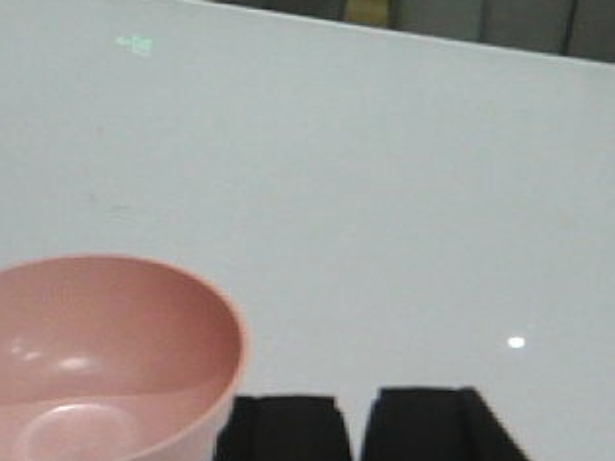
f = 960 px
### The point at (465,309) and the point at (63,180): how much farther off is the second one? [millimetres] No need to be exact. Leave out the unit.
93

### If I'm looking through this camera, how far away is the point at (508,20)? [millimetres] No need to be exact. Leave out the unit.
1275

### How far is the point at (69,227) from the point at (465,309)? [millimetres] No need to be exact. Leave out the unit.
235

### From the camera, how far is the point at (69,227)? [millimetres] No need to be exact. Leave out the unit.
570

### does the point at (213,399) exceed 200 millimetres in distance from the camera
Yes.

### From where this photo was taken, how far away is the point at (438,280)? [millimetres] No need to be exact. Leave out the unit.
547

